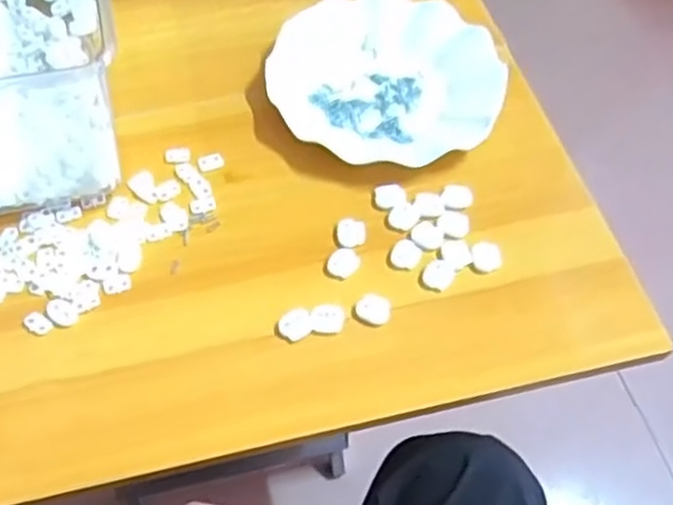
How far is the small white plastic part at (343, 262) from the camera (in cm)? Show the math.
Endpoints: (325, 263), (360, 263)
True size: about 2.4 cm
Size in pixels = 360 - 325 = 35 px
Focal length: about 720 px
Depth = focal length * true size / size in pixels = 720 * 2.4 / 35 = 49.4 cm
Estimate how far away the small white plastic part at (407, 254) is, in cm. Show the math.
Endpoints: (389, 255), (422, 255)
True size: about 2.4 cm
Size in pixels = 422 - 389 = 33 px
Depth = focal length * true size / size in pixels = 720 * 2.4 / 33 = 52.4 cm
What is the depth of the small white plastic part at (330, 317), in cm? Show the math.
Endpoints: (309, 319), (345, 319)
True size: about 2.4 cm
Size in pixels = 345 - 309 = 36 px
Depth = focal length * true size / size in pixels = 720 * 2.4 / 36 = 48.0 cm
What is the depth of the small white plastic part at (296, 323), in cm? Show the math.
Endpoints: (276, 326), (311, 326)
True size: about 2.4 cm
Size in pixels = 311 - 276 = 35 px
Depth = focal length * true size / size in pixels = 720 * 2.4 / 35 = 49.4 cm
